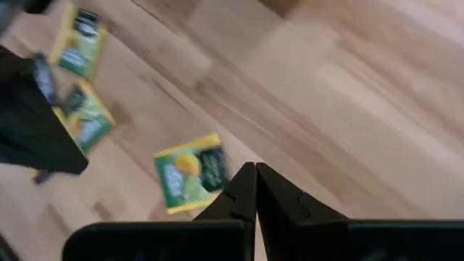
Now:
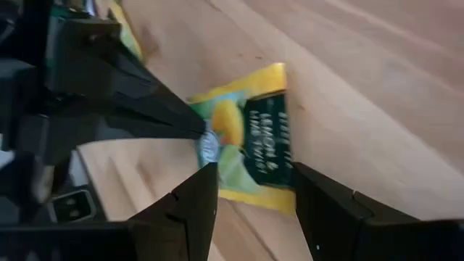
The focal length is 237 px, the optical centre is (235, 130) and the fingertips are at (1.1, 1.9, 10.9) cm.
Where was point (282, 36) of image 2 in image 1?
[217, 123]
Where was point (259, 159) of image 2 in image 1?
[211, 179]
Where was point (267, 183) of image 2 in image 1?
[215, 190]
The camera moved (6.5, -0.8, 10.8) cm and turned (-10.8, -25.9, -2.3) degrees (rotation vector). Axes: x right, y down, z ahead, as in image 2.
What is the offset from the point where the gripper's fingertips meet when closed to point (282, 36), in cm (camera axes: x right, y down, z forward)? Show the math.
Same point in image 1: (217, 123)
Lens distortion: small
With the camera's turn undone = (217, 123) rotated by (10.8, 25.9, 2.3) degrees = (331, 76)
Disparity in x = 331 - 282 = 49 px
Pixels from centre = 331 - 235 = 96 px
Depth = (focal length * move right - pixels from centre * move ahead) / disparity = (237 * 6.5 - 96 * 10.8) / 49 = (1540.5 - 1036.8) / 49 = 503.7 / 49 = 10.3 cm
Right of the camera = (x - centre x) * depth / focal length = (282 - 235) * 10.3 / 237 = 2.0 cm
Down from the camera = (y - centre y) * depth / focal length = (36 - 130) * 10.3 / 237 = -4.1 cm
Offset = (right, down, depth) - fingertips = (2.0, -4.1, 10.3) - (1.1, 1.9, 10.9) = (0.9, -6.0, -0.6) cm
Between the fingers? no
